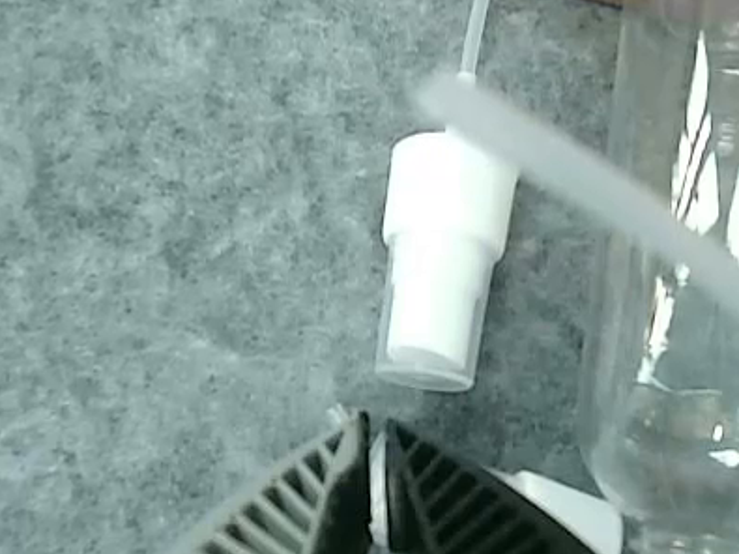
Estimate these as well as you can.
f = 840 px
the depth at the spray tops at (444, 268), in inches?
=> 5.9 inches
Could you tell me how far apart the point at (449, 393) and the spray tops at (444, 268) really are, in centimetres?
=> 2.6 centimetres
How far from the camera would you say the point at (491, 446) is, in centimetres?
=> 15.7 centimetres
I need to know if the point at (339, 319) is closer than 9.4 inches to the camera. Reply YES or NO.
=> YES
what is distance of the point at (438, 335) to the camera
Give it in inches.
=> 5.8 inches
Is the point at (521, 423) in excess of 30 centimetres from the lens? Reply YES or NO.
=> NO
